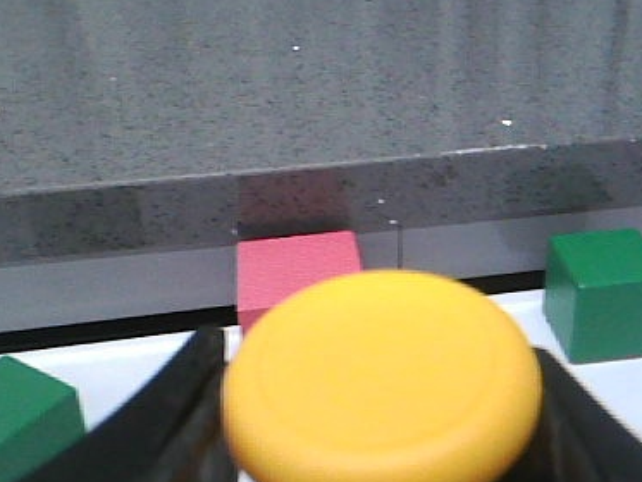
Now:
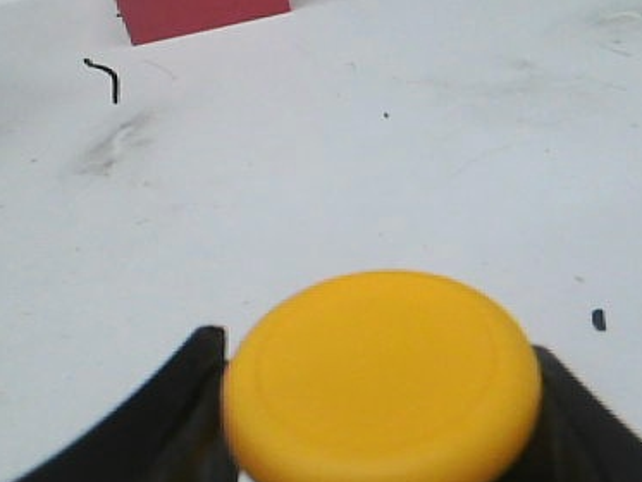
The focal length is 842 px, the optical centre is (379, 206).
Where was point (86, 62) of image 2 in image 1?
hidden
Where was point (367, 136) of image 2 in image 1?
out of view
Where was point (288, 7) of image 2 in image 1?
hidden
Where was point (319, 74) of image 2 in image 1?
hidden
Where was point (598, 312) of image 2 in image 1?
out of view
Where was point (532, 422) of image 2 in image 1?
on the gripper
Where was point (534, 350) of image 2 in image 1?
on the gripper
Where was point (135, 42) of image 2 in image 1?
hidden
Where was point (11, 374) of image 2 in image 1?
out of view
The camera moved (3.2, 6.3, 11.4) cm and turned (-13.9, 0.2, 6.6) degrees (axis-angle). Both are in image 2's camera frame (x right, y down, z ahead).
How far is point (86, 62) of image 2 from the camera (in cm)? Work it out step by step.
In image 1: hidden, so can't triangulate
Estimated depth ≈ 30.3 cm
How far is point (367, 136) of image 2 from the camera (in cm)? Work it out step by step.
In image 1: out of view, so can't triangulate
Estimated depth ≈ 25.3 cm
